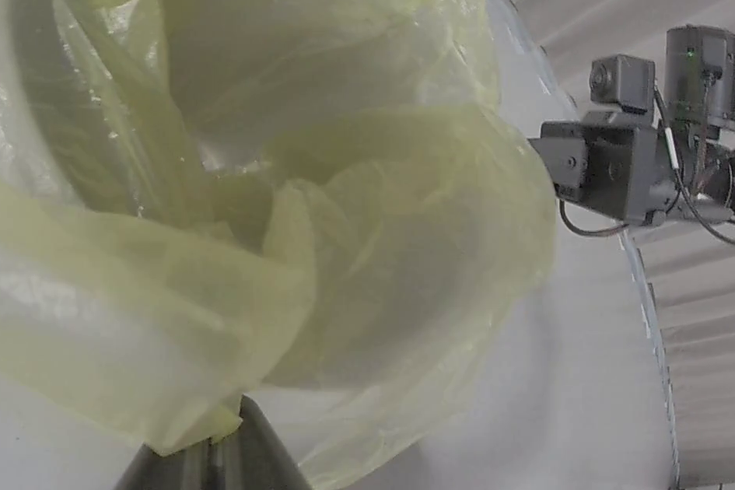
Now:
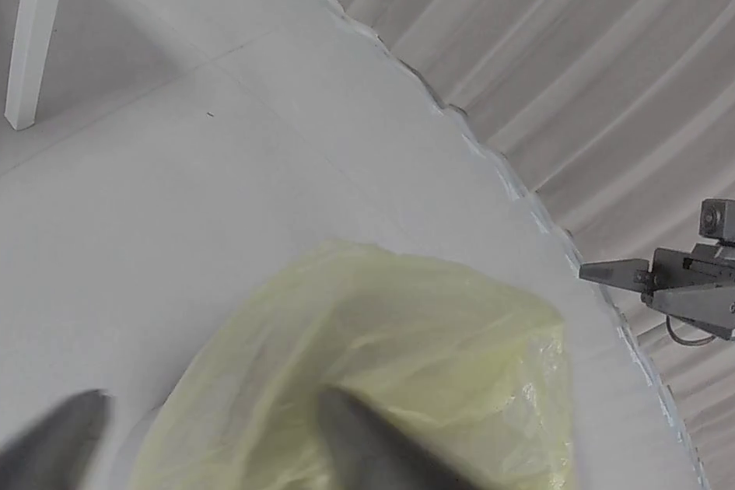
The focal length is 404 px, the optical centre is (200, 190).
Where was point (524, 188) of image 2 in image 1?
[530, 42]
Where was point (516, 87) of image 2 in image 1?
out of view
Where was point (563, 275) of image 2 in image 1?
hidden
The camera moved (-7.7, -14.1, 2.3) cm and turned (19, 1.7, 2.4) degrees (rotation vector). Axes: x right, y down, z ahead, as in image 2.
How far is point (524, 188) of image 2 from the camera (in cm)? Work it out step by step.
Match in image 1: (530, 42)
Lens distortion: too large to triangulate
Depth by eye ≈ 106.7 cm
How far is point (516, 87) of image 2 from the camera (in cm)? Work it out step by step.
Match in image 1: out of view, so can't triangulate
Depth by eye ≈ 96.9 cm
